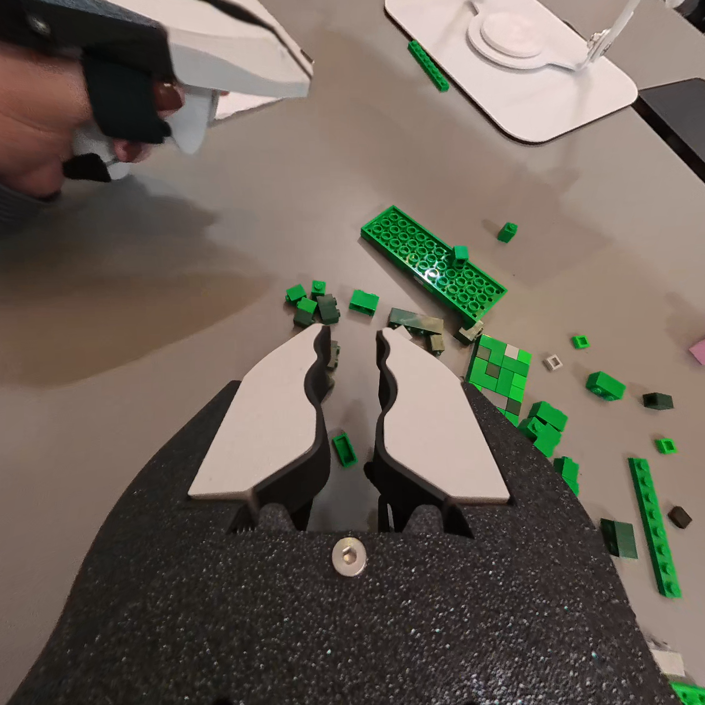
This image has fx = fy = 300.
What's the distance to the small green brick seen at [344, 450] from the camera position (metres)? about 0.155 m
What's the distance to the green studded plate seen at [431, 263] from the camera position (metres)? about 0.188 m
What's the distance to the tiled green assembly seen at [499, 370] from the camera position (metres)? about 0.173 m
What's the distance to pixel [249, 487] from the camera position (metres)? about 0.063 m
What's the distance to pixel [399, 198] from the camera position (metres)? about 0.216 m
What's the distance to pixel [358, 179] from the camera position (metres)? about 0.218 m
